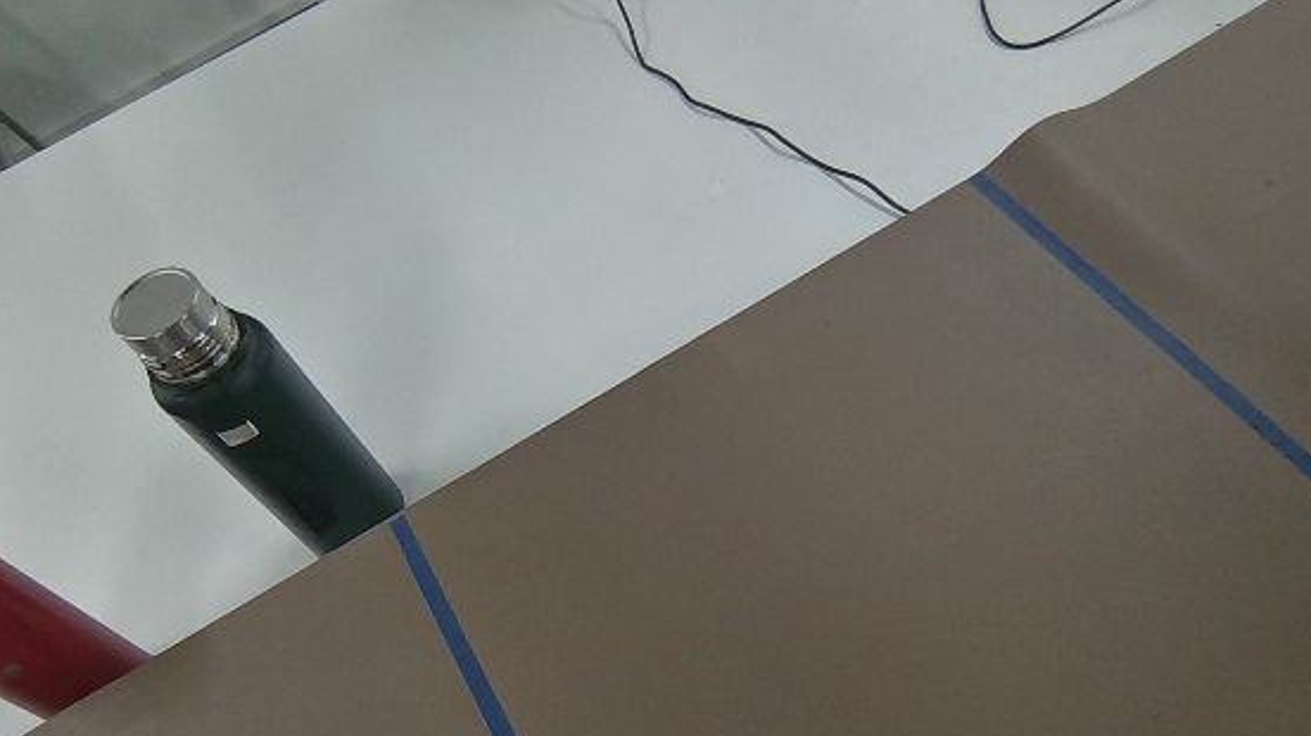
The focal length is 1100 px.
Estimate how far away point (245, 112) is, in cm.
101.7
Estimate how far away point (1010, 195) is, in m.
0.659
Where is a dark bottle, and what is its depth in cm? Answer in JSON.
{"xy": [226, 381], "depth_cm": 57.3}
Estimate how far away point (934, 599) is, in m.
0.541
